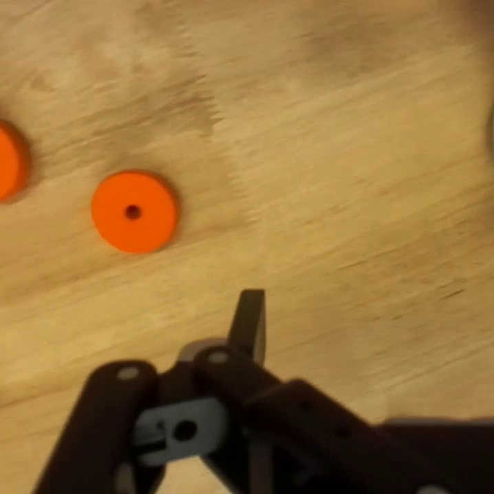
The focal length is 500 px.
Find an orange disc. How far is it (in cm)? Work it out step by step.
Location: (133, 200)
Edges: (91, 212), (177, 212)
Size in the image = 177 − 91 = 86 px
Real size ≈ 3.7 cm
Depth = focal length × real size / size in the image = 500 × 3.7 / 86 = 21.5 cm
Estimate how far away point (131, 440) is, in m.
0.090
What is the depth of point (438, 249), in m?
0.253
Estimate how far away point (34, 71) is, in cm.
21.0
